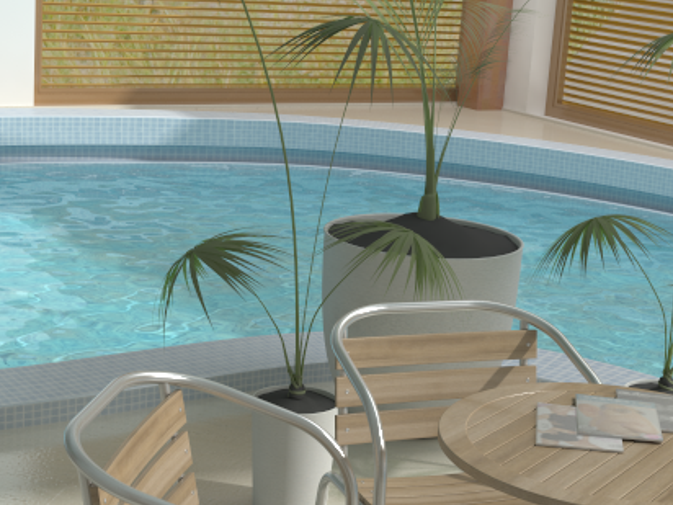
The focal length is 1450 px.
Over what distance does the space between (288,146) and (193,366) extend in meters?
6.02

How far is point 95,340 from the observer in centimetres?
642

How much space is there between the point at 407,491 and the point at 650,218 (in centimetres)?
701

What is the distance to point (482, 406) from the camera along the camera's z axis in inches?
114

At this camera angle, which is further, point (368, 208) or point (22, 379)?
point (368, 208)

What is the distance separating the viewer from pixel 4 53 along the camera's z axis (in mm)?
10866

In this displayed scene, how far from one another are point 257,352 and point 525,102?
804 cm

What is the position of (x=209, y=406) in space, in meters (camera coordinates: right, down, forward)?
(-0.42, 0.52, 4.93)

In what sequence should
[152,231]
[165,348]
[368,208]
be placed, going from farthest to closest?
[368,208], [152,231], [165,348]

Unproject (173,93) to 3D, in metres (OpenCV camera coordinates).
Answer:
(-1.30, -1.28, 11.87)

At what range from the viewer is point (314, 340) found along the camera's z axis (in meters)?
5.47

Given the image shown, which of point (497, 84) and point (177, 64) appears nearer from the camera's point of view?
point (497, 84)

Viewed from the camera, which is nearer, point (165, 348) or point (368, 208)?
point (165, 348)

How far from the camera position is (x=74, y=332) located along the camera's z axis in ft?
21.4

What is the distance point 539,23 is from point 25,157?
4.80 metres

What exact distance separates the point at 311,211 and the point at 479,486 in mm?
6070

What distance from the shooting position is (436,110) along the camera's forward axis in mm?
12799

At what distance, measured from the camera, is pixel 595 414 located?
287cm

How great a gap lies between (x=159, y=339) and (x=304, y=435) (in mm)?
2635

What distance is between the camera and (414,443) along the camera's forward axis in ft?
15.4

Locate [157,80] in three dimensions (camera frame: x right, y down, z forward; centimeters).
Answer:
(-226, -218, 1872)

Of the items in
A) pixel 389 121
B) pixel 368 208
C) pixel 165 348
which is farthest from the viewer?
pixel 389 121

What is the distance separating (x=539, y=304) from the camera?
7.53m
